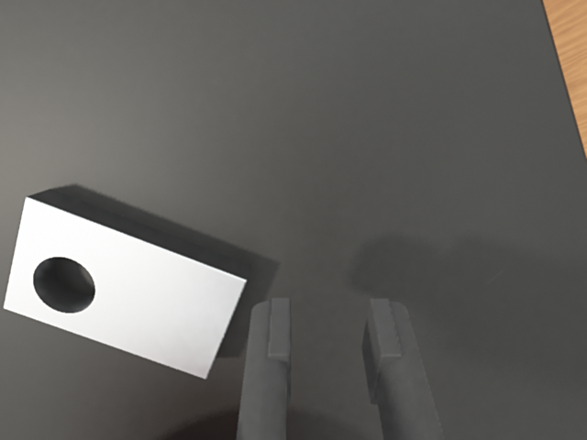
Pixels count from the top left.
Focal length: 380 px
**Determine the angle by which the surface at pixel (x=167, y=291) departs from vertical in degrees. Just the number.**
90

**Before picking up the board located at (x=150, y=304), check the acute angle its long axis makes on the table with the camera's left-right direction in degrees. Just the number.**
22

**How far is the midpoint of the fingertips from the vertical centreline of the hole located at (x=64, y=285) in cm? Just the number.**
10.1

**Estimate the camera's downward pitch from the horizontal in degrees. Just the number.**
73

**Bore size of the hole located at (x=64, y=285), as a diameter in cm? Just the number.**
2.5

